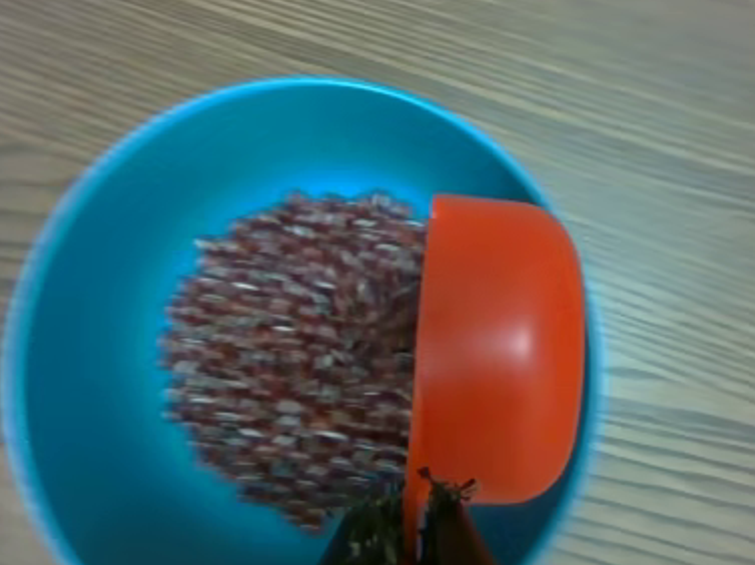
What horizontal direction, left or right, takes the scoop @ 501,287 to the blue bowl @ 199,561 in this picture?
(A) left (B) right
(A) left
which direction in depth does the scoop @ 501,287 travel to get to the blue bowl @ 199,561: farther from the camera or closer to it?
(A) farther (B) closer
(A) farther
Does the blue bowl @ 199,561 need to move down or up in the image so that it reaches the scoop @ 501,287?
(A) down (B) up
(B) up
